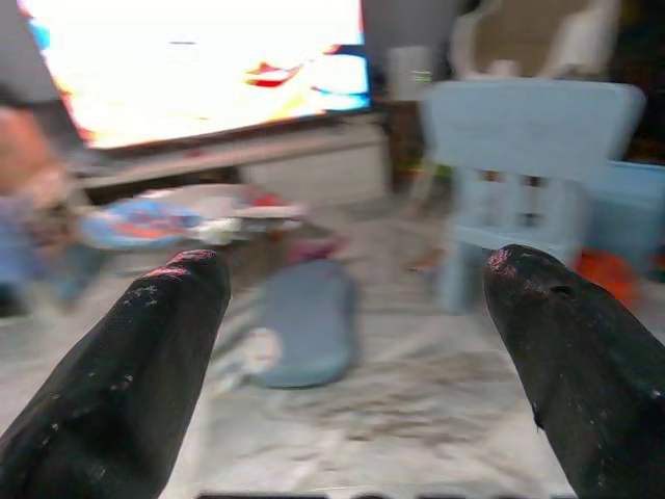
Question: Is the camera more than 200 centimetres away from the spot at pixel <260, 465>?
1) Yes
2) No
Answer: 2) No

Question: The spot at pixel <189, 236> is how far from the camera?
1) 113 centimetres
2) 65 centimetres
Answer: 1) 113 centimetres

Question: What's farther from the viewpoint: the spot at pixel <333, 375> or the spot at pixel <508, 315>?
1) the spot at pixel <333, 375>
2) the spot at pixel <508, 315>
Answer: 1) the spot at pixel <333, 375>

Question: Depth estimate for the spot at pixel <414, 426>, please.
1) 91 centimetres
2) 58 centimetres
Answer: 1) 91 centimetres

